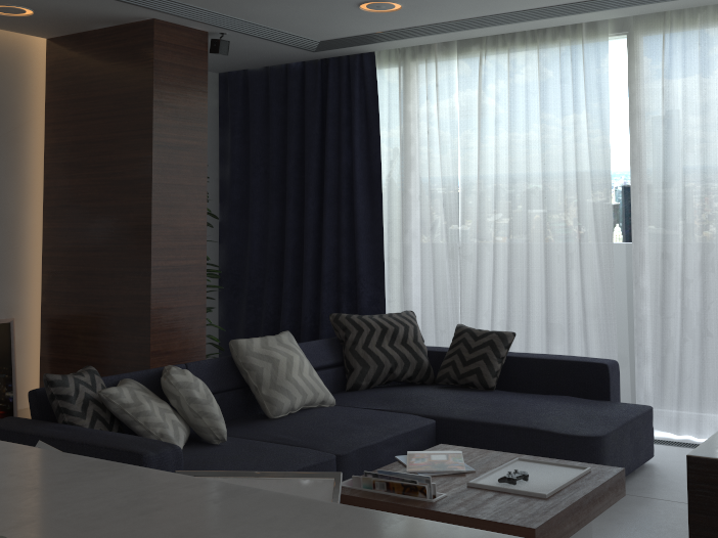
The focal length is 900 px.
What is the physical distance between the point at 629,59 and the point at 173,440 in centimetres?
361

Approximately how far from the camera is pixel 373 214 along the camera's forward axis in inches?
260

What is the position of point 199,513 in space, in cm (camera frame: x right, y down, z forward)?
(-26, 41, 159)

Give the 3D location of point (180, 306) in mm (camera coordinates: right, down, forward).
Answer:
(-1100, 222, 5746)

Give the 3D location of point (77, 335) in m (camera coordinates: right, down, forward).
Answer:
(-1.78, 0.41, 5.96)

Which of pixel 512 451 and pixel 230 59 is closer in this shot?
pixel 512 451

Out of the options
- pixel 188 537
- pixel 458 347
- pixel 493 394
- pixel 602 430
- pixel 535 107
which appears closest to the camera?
pixel 188 537

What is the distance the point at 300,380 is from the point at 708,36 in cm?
307

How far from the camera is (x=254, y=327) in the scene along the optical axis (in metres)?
7.28

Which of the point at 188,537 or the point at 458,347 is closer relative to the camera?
the point at 188,537

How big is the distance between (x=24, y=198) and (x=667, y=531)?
4.51 m

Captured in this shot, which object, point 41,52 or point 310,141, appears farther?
point 310,141

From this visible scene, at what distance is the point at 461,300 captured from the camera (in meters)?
6.25

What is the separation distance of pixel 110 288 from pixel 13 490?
410 cm

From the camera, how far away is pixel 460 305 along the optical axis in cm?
625

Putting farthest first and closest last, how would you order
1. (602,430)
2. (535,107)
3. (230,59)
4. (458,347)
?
1. (230,59)
2. (535,107)
3. (458,347)
4. (602,430)

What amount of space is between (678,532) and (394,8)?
318 cm

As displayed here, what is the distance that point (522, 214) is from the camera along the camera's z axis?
235 inches

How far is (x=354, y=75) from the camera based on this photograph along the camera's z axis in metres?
6.60

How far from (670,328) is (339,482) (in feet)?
12.6

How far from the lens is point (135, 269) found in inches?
222

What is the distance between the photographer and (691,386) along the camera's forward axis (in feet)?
17.5

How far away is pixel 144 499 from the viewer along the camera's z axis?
1.68m
